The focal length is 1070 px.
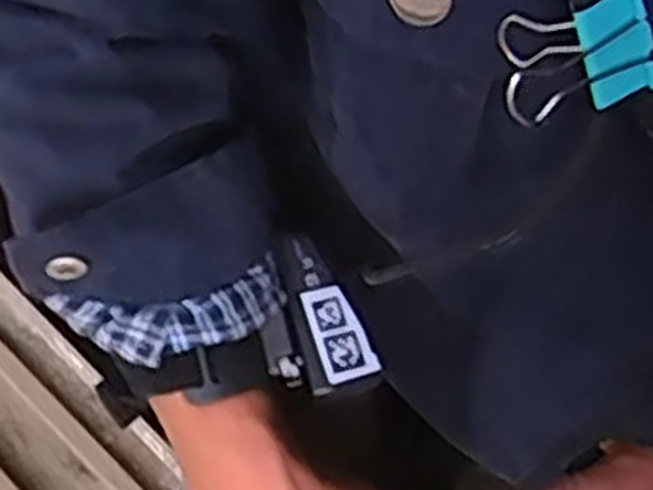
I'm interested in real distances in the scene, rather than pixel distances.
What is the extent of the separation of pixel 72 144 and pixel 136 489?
0.242m

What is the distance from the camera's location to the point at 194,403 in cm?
39.3

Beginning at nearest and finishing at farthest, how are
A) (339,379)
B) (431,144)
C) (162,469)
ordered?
(431,144) → (339,379) → (162,469)

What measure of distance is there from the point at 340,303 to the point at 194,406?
7.6 centimetres

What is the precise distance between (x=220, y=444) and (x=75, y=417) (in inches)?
7.52

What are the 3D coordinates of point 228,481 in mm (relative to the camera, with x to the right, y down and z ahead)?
(-36, 88, 395)

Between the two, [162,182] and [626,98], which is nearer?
[626,98]

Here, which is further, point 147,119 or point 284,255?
point 284,255

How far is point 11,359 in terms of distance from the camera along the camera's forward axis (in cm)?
57.0

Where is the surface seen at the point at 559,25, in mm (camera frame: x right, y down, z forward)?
(55, -52, 251)

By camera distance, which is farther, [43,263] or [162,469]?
[162,469]

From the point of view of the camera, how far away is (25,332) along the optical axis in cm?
57.8

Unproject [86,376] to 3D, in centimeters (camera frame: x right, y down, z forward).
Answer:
(-12.8, 7.0, 56.7)

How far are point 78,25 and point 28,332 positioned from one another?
259 mm

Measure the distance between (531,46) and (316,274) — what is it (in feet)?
0.626

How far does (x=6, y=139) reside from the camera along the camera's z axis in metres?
0.379

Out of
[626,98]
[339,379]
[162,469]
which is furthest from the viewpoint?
[162,469]

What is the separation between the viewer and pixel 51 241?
0.351 metres

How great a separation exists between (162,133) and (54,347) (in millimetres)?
229

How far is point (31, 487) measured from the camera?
55.7 cm

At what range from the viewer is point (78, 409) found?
1.864 feet

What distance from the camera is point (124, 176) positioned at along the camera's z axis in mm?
376

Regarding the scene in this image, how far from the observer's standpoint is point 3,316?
1.909ft
